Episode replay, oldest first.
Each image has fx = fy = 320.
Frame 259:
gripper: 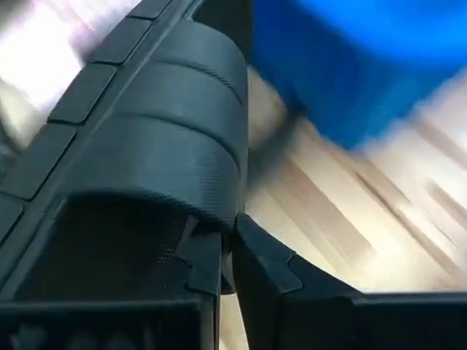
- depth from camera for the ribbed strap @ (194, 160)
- 0.095 metres.
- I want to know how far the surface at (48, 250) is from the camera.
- 0.084 metres.
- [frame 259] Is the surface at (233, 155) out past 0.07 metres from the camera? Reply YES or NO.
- YES.
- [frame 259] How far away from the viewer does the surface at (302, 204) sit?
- 0.358 metres.
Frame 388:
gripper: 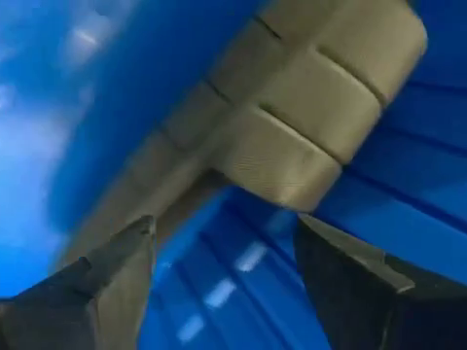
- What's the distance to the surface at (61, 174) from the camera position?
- 0.162 metres.
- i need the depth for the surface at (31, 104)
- 0.143 metres.
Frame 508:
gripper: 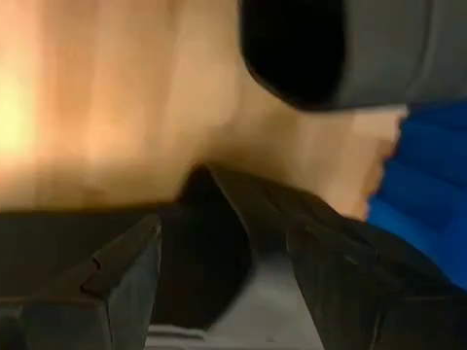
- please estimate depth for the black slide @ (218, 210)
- 0.188 metres.
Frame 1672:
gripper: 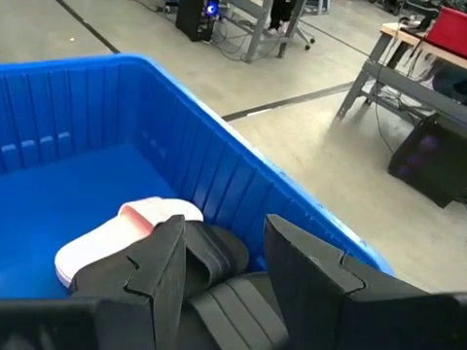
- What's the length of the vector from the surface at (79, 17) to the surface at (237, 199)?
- 3.549 metres.
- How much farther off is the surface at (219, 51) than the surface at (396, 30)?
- 0.947 metres.
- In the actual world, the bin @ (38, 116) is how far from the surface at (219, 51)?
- 3.171 metres.
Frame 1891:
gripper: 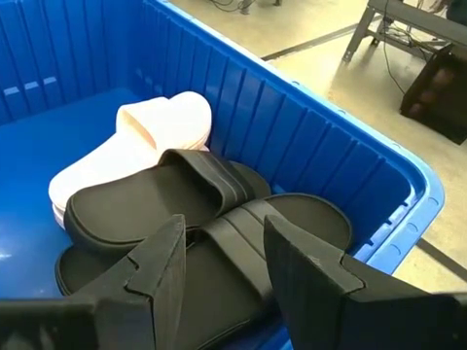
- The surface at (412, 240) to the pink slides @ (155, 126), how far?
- 0.290 metres.
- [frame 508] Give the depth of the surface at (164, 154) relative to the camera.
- 0.183 metres.
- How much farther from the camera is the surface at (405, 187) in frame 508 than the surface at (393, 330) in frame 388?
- 0.170 metres.
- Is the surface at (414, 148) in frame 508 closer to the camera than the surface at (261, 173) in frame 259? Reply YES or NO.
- YES.
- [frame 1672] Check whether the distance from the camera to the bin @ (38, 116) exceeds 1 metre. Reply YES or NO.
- NO.
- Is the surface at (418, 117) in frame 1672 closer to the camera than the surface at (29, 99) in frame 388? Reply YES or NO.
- NO.
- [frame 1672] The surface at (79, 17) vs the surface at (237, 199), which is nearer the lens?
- The surface at (237, 199).
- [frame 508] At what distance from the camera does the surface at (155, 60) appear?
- 0.159 metres.
